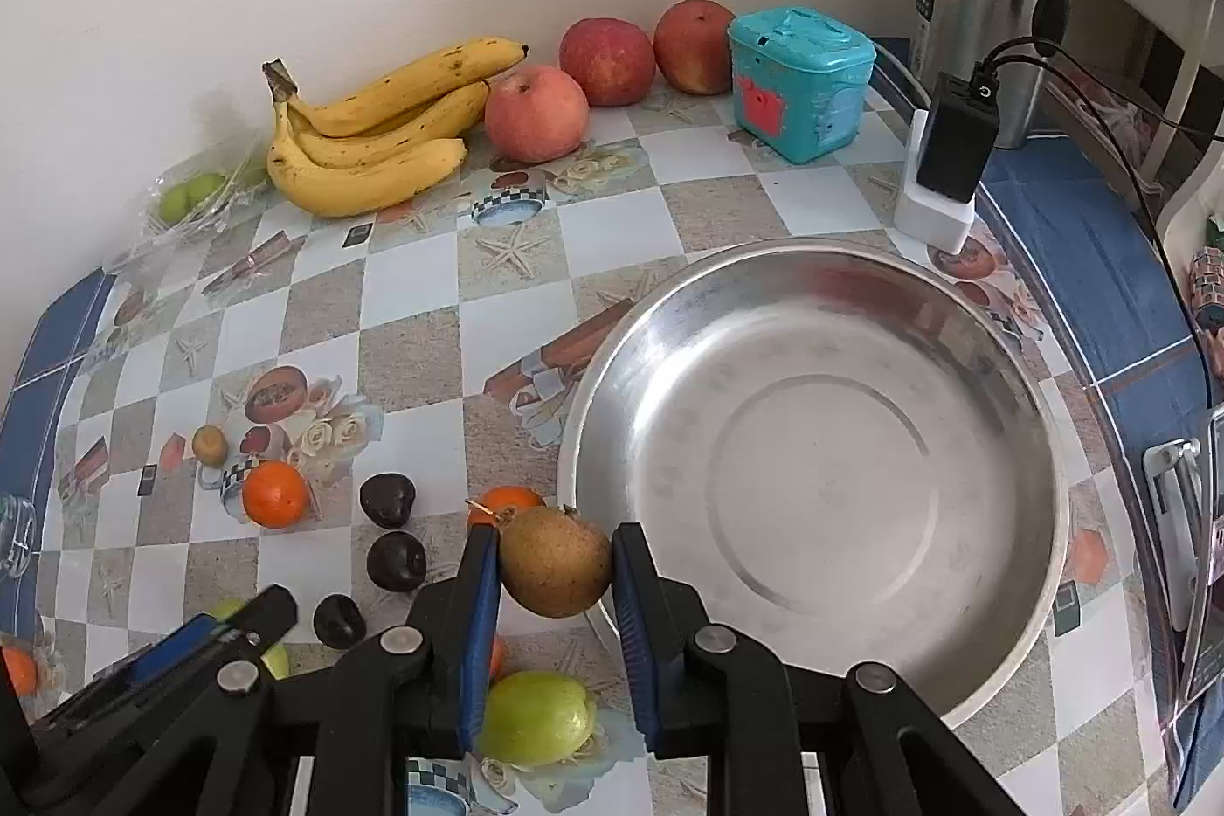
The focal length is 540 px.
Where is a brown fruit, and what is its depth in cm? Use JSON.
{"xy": [556, 560], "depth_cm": 10.6}
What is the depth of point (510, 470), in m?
0.258
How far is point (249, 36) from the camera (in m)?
0.346
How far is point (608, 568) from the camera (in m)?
0.110
